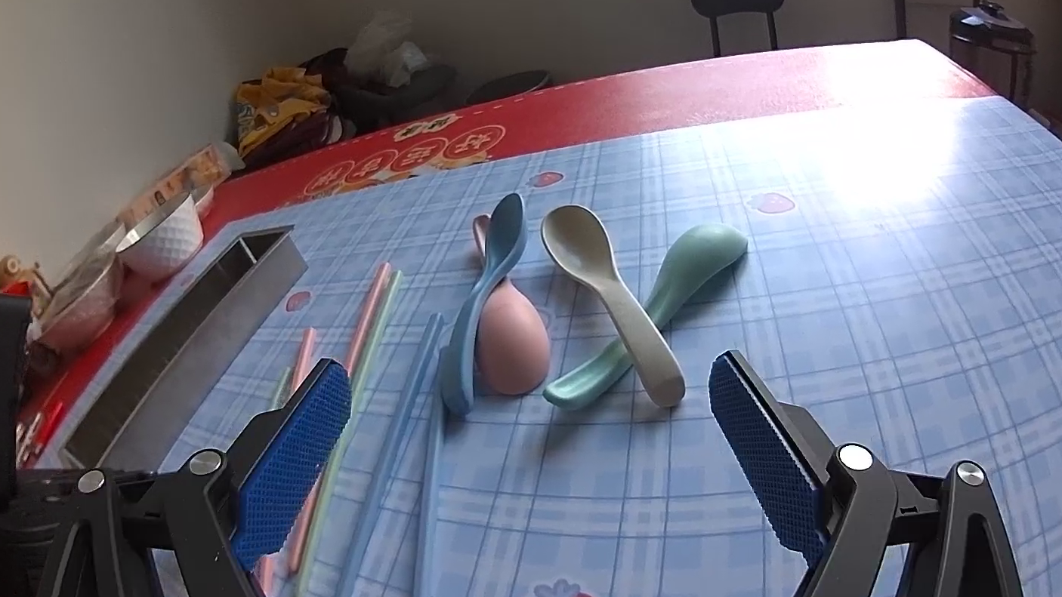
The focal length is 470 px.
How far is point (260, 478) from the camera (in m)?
0.066
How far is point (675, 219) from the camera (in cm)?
28.0
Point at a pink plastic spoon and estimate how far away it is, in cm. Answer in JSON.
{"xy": [514, 342], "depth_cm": 21.4}
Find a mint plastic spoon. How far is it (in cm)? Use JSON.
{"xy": [707, 250], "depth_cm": 22.3}
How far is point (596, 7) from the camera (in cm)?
113.6
